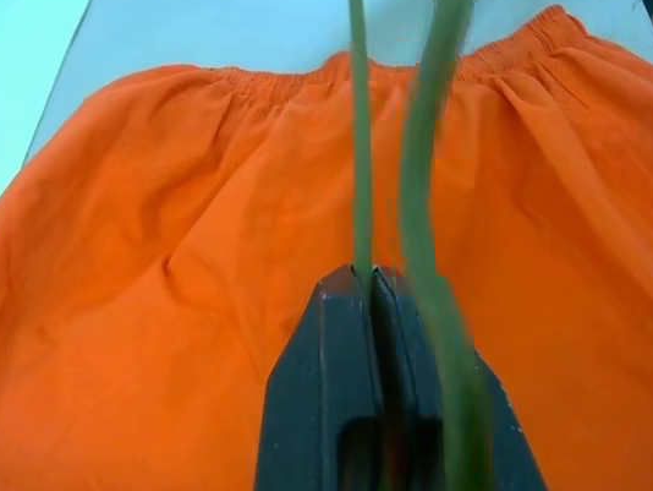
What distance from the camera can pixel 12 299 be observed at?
0.211 meters

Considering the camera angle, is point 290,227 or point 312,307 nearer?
point 312,307

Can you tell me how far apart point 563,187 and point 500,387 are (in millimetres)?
164

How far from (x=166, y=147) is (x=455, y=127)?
0.139 meters

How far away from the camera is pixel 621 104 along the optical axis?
227mm

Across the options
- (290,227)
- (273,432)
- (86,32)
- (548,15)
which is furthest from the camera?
(86,32)

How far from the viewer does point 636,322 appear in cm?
18.8

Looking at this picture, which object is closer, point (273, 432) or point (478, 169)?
point (273, 432)

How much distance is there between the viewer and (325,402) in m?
0.061

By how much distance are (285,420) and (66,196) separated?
20.8cm

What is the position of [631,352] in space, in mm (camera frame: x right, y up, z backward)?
(117, -41, -184)

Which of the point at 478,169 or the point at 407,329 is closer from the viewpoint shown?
the point at 407,329

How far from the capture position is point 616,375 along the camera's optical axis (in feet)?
0.597

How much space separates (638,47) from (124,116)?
28.2cm

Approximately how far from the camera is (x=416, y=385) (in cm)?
6.4

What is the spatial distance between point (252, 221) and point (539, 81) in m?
0.159

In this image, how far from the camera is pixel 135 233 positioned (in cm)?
22.6

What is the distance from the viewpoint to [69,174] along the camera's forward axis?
0.227 metres

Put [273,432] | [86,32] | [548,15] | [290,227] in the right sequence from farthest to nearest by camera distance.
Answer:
[86,32] → [548,15] → [290,227] → [273,432]

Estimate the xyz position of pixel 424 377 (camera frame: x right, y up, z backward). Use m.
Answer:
(0.013, -0.018, -0.065)

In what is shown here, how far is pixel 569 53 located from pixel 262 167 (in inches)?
6.48

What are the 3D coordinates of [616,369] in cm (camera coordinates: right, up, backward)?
(11.0, -4.7, -18.3)

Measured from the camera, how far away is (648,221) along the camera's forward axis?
20.7 cm
